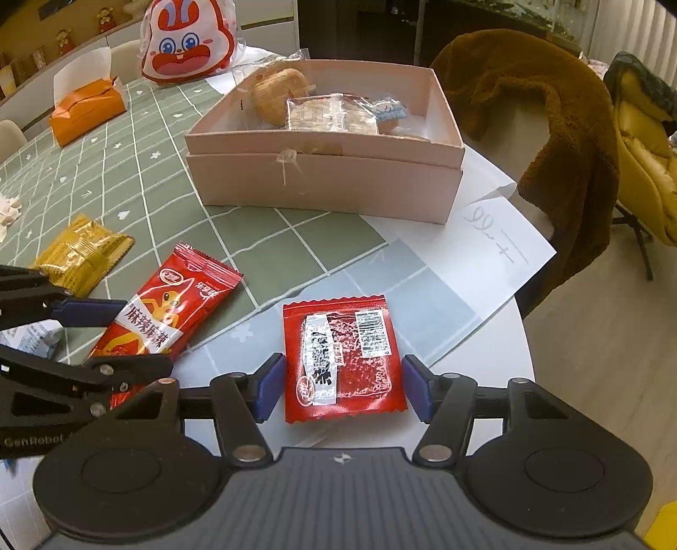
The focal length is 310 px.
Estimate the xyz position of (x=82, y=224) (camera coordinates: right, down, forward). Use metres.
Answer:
(-0.234, -0.057, 0.206)

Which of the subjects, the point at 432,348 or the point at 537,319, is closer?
the point at 432,348

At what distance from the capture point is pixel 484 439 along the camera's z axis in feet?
0.444

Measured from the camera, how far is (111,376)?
106mm

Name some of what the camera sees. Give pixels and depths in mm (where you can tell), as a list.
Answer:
- orange tissue box (87,112)
- open pink box (322,178): 207 mm
- white bunny-print bag (186,42): 387 mm
- brown coat (582,130): 353 mm
- square red packet (343,360): 135 mm

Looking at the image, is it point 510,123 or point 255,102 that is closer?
point 255,102

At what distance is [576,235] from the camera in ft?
1.463

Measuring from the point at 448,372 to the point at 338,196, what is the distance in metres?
0.139

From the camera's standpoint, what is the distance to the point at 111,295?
187mm

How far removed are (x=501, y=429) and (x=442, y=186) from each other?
0.156 meters

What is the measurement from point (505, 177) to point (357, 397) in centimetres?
26.7

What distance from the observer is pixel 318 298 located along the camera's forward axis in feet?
0.621

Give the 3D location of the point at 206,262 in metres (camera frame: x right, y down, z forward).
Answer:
(-0.089, -0.016, 0.191)

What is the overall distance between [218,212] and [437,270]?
17.2cm

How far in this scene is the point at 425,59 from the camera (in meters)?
1.827

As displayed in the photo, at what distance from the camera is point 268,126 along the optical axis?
286 millimetres

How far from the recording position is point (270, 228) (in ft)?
0.725

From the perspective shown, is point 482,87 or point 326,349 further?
point 482,87
